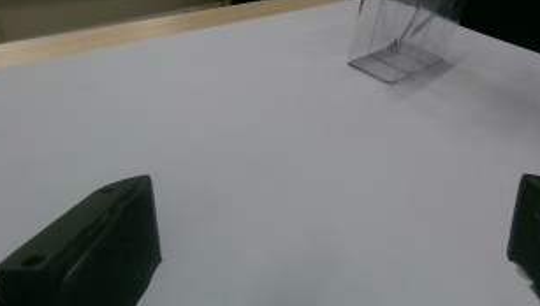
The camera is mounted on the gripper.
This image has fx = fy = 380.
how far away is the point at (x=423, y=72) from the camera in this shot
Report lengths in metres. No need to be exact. 0.41 metres.
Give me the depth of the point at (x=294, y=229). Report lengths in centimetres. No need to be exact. The point at (x=294, y=229) sits about 22 centimetres away.
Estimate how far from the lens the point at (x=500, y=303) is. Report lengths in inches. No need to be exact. 7 inches or so.
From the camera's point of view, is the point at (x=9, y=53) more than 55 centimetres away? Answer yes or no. no
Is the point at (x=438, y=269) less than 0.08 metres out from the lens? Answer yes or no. no
